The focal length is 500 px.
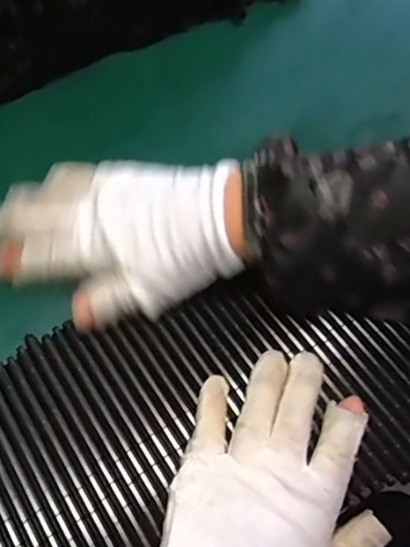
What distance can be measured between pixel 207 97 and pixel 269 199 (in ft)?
0.73

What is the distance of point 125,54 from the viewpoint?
1.474 ft

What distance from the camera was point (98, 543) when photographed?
0.817 ft

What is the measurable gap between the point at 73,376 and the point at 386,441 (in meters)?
0.18

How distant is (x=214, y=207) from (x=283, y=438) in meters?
0.13

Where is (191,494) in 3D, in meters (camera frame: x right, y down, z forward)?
(-0.007, 0.109, 0.244)

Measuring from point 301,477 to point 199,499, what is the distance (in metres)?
0.05

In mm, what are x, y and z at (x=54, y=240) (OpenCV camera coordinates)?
(-96, -21, 312)

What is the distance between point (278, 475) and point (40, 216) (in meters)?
0.21

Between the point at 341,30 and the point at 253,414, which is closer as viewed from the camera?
the point at 253,414

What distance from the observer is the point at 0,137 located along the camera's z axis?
1.272 ft

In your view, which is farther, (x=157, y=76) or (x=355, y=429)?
(x=157, y=76)

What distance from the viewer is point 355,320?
1.043 ft

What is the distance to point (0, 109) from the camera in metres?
0.40

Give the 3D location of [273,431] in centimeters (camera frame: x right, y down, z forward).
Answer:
(3.6, 8.3, 26.7)

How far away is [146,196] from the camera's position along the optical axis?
0.30 m

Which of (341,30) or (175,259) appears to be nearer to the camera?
(175,259)

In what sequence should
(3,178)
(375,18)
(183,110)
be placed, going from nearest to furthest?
(3,178) → (183,110) → (375,18)

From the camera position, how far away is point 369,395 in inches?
11.76

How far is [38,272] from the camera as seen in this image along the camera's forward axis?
0.30 m

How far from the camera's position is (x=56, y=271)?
0.30 m

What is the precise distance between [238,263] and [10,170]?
0.22m

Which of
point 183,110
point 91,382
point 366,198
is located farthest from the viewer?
point 183,110
